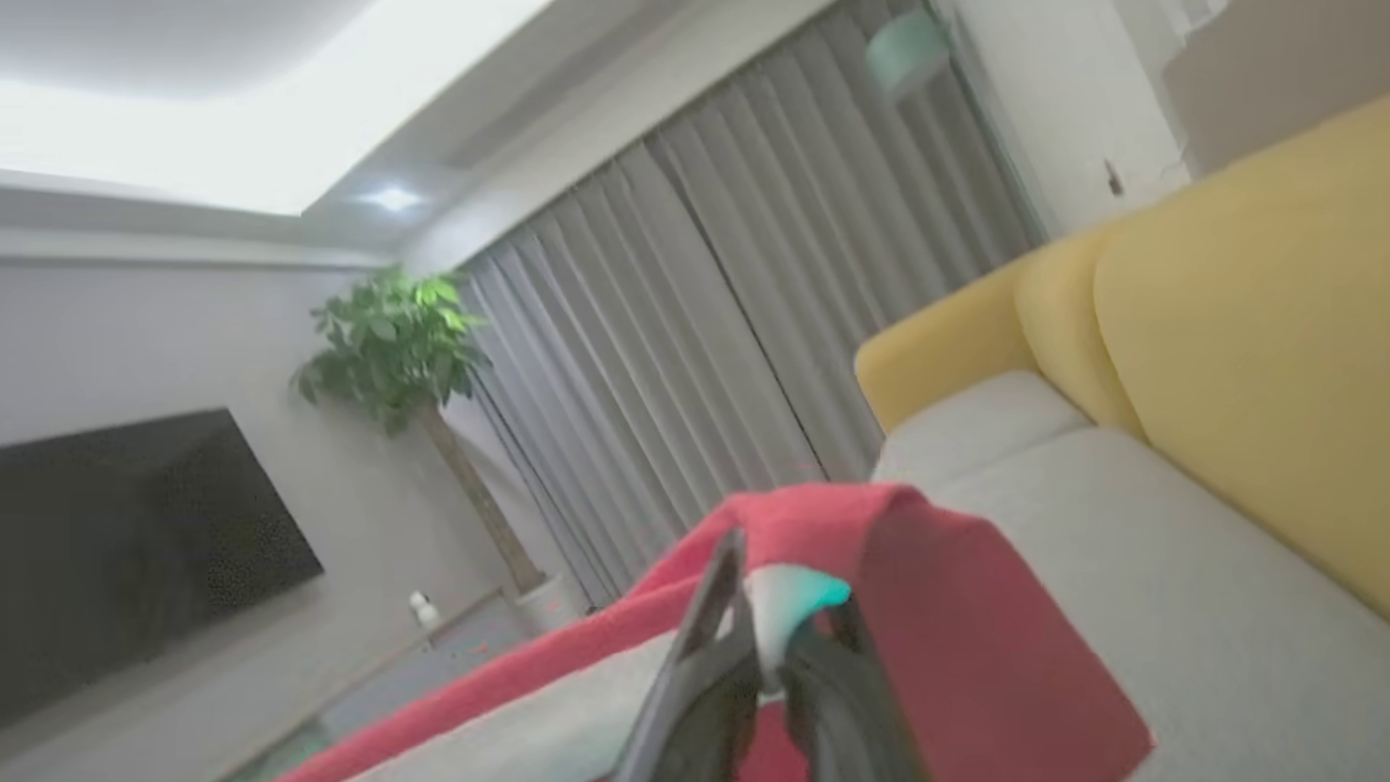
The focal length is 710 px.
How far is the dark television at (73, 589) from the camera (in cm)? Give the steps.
True size: about 70.7 cm
Opposite edges: (5, 447), (113, 670)
Apparent size = sqrt((113 - 5)^2 + (670 - 447)^2) = 248 px
Distance from the camera = focal length * true size / apparent size = 710 * 70.7 / 248 = 202.4 cm
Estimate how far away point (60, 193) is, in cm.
223.8
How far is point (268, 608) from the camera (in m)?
2.474
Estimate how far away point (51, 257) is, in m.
2.272
